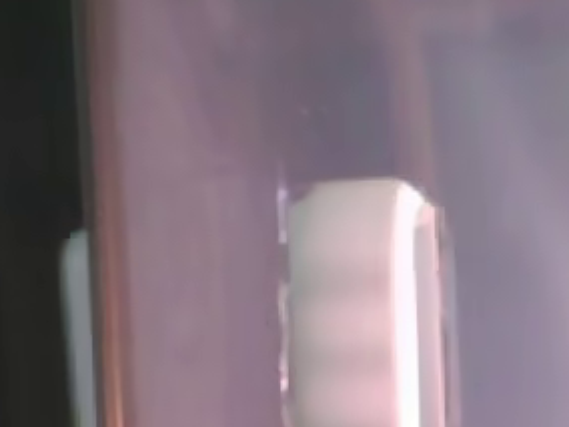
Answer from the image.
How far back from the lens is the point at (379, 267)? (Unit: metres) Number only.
0.101
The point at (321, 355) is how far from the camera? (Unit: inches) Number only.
4.0
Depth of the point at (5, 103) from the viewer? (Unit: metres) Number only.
0.286
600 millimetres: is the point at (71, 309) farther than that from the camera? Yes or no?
no
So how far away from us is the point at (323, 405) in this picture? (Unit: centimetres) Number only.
10.0
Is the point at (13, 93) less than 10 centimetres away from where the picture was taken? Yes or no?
no
